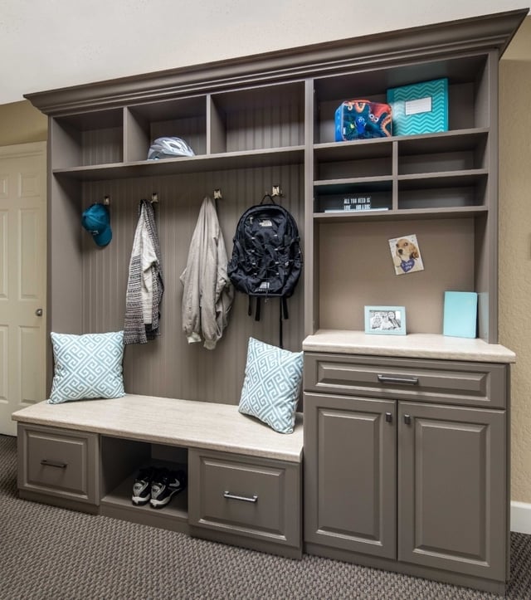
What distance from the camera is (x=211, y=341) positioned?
229cm

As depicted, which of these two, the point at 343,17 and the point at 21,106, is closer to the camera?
the point at 343,17

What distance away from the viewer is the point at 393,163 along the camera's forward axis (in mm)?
1795

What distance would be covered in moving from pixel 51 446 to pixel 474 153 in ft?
9.07

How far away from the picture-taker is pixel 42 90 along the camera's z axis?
255cm

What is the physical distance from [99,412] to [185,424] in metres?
0.57

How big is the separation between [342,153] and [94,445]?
2.05 metres

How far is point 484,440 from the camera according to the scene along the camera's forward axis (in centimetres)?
156

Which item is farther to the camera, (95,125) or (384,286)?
(95,125)

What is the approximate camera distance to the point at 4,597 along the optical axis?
5.09 feet

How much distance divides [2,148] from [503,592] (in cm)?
421

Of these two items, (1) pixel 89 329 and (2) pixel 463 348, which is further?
(1) pixel 89 329

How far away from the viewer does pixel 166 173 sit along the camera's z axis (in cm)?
242

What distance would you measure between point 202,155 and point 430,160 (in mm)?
1232

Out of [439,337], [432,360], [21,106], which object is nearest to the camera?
[432,360]

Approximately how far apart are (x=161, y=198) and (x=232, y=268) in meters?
0.74

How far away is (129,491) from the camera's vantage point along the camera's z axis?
7.09 feet

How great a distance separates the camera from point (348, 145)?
187 cm

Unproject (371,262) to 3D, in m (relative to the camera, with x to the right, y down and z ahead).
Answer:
(0.59, -0.21, 2.12)

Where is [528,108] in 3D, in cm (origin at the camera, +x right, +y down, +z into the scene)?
(134, -98, 192)

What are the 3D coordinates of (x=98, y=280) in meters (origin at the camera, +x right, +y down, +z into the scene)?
(-1.16, -0.13, 2.63)

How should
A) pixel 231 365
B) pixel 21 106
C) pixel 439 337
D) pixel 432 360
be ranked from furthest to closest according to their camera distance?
pixel 21 106, pixel 231 365, pixel 439 337, pixel 432 360

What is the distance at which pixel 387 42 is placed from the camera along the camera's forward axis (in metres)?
1.75
